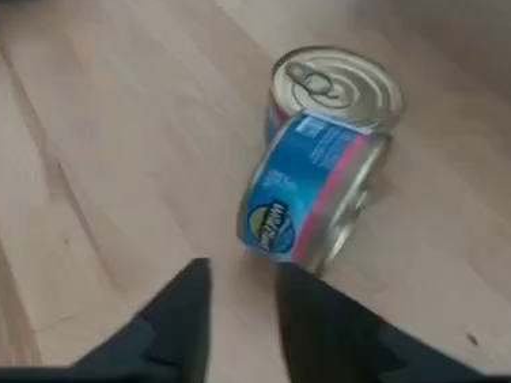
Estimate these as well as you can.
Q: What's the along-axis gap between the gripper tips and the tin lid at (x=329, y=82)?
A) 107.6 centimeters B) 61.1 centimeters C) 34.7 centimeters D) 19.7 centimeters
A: D) 19.7 centimeters
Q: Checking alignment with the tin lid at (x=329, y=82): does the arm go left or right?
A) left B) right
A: B) right
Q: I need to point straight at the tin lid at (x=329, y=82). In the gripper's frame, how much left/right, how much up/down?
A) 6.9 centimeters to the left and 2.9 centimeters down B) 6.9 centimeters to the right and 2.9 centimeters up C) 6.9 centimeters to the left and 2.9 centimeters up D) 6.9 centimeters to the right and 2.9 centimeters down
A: B) 6.9 centimeters to the right and 2.9 centimeters up
